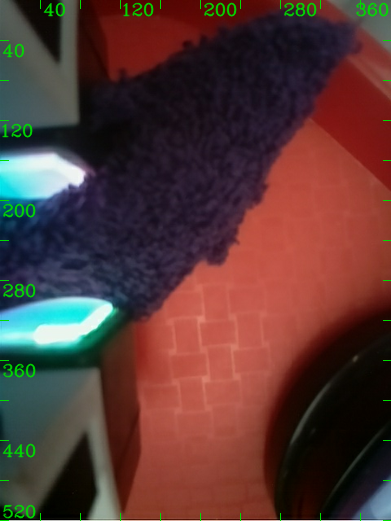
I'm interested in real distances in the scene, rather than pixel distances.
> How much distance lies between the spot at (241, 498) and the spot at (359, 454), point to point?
approx. 0.04 meters
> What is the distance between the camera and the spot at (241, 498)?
approx. 0.07 meters
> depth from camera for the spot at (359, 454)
approx. 0.05 meters
